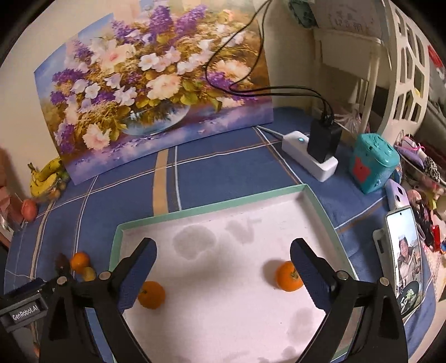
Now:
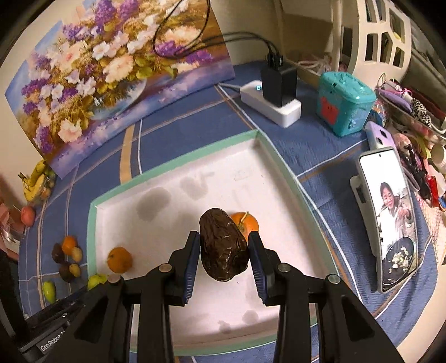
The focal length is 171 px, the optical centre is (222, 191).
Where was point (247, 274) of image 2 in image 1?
[290, 316]
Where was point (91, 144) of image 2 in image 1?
[116, 158]
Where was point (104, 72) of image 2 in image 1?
[148, 86]
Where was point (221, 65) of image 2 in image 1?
[263, 108]
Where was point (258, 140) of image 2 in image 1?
[302, 193]
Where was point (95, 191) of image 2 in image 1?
[118, 211]
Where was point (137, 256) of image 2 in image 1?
[172, 293]
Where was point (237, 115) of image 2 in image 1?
[279, 163]
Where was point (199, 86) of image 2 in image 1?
[239, 125]
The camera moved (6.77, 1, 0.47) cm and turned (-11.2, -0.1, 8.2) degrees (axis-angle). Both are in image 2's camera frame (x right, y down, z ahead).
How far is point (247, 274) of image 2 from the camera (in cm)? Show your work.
In image 1: (290, 316)
Lens distortion: too large to triangulate
Estimated depth ≈ 16.4 cm
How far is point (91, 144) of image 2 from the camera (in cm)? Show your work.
In image 1: (116, 158)
Lens distortion: too large to triangulate
Estimated depth ≈ 34.1 cm
